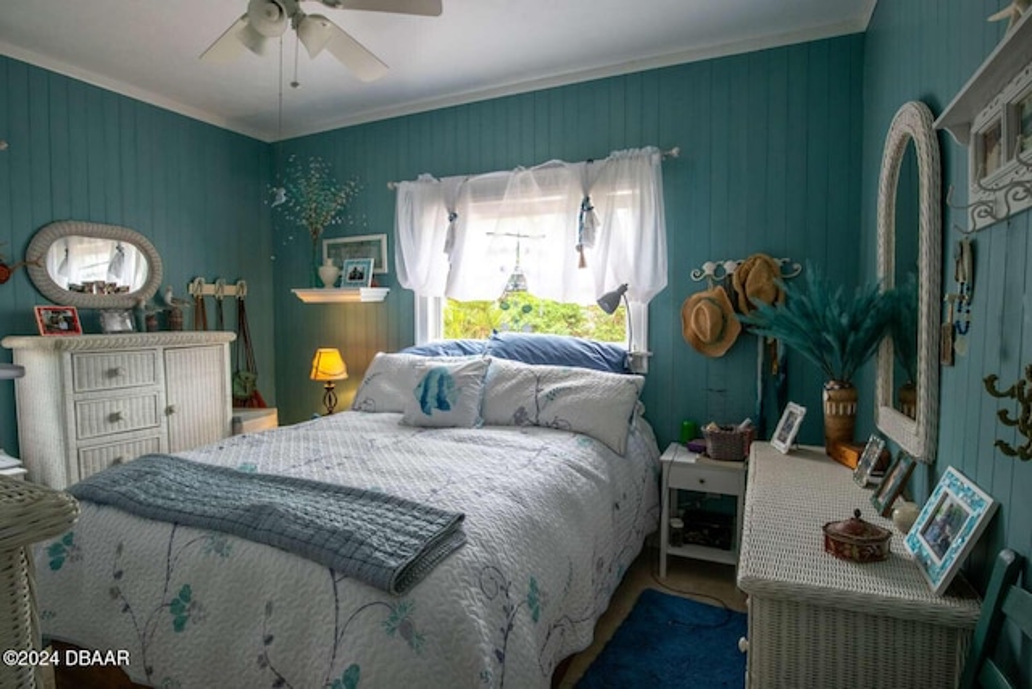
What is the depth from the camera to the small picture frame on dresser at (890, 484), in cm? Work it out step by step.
Opposite edges: (909, 455), (876, 512)
Real span across the view ≈ 17.6 cm
Span in the image = √((909 - 876)² + (512 - 455)²) = 66 px
Focal length ≈ 560 px
Depth = focal length · real span / span in the image = 560 · 17.6 / 66 = 149.3 cm
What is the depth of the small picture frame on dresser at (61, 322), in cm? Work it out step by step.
Opposite edges: (35, 320), (79, 320)
Real span across the view ≈ 22.7 cm
Span in the image = 79 - 35 = 44 px
Depth = focal length · real span / span in the image = 560 · 22.7 / 44 = 288.9 cm
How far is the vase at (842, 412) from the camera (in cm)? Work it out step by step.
Opposite edges: (832, 381), (832, 452)
Real span across the view ≈ 26.5 cm
Span in the image = 452 - 381 = 71 px
Depth = focal length · real span / span in the image = 560 · 26.5 / 71 = 209.0 cm
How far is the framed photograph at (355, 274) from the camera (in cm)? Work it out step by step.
Opposite edges: (341, 273), (373, 273)
Real span across the view ≈ 21.6 cm
Span in the image = 373 - 341 = 32 px
Depth = focal length · real span / span in the image = 560 · 21.6 / 32 = 378.0 cm
